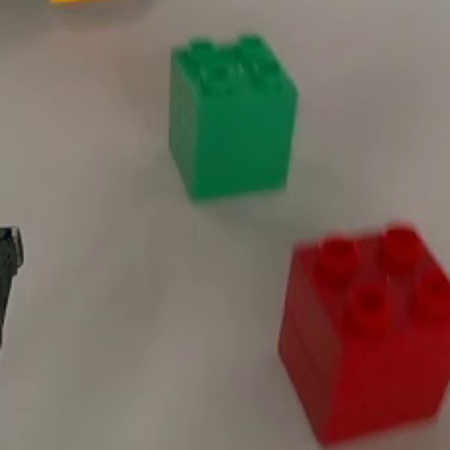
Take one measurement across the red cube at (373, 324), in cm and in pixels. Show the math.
True size ~ 4.7 cm
Edges: (352, 237), (399, 424)
Size in the image = sqrt((399 - 352)**2 + (424 - 237)**2) = 193 px
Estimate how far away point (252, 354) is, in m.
0.203
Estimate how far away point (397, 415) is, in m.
0.184
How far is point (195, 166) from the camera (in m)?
0.240
